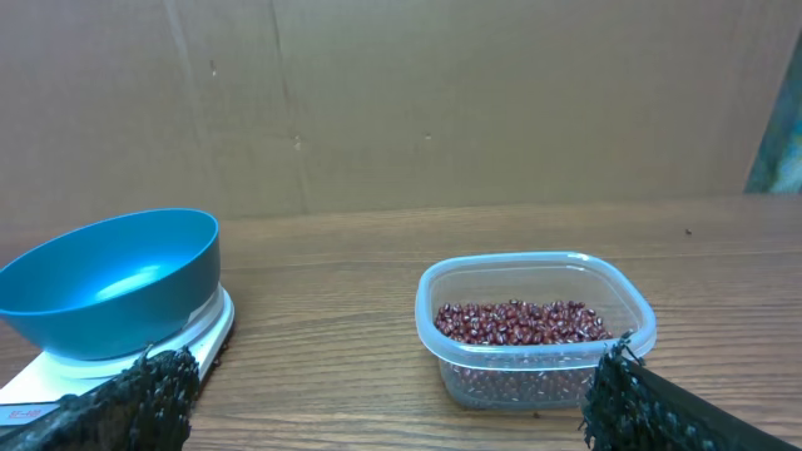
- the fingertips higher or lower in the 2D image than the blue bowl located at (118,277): lower
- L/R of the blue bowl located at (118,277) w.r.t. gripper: left
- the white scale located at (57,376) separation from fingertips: 14 inches
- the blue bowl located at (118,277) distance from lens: 16 inches
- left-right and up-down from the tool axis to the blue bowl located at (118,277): left by 11 inches, down by 6 inches
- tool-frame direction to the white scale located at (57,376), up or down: down
